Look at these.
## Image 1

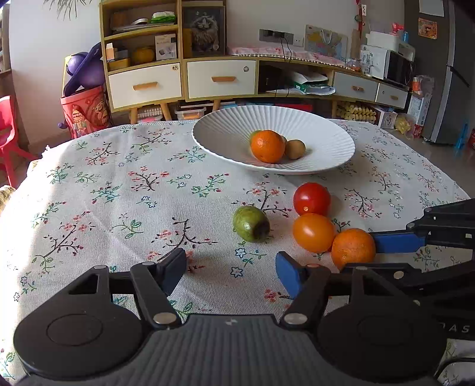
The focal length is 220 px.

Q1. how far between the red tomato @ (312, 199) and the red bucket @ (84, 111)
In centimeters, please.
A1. 114.7

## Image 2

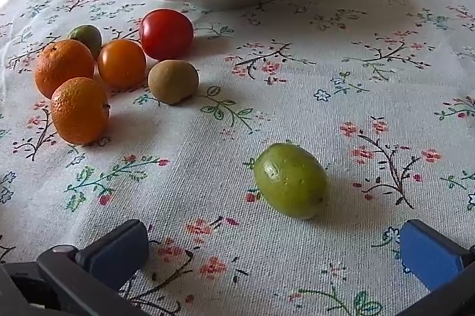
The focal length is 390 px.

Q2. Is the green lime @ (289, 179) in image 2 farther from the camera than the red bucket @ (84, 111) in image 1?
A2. No

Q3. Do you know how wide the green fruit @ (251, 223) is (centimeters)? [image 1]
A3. 3.2

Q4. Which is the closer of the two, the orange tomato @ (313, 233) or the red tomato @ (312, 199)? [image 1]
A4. orange tomato

